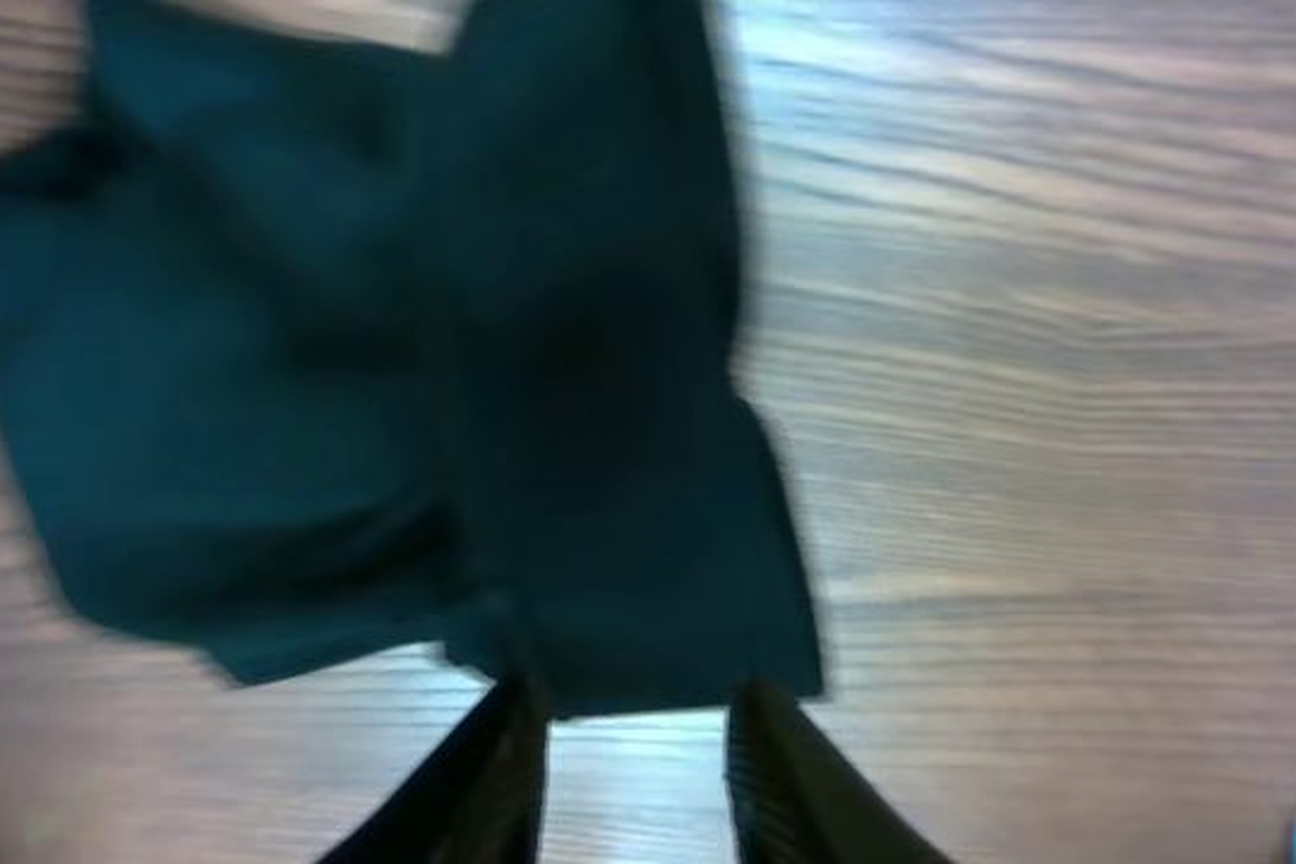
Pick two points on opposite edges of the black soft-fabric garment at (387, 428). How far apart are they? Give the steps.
Real size ~ 19.4 cm
Edge pixels: (387, 49), (387, 646)
Size in the image = 646 - 49 = 597 px
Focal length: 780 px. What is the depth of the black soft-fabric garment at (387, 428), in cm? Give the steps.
Distance = focal length * real size / size in the image = 780 * 19.4 / 597 = 25.3 cm
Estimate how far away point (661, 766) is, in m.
0.295
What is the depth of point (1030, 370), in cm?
24.0
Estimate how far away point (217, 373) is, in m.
0.252
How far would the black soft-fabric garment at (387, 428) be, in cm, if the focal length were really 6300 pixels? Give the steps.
Distance = focal length * real size / size in the image = 6300 * 19.4 / 597 = 204.7 cm
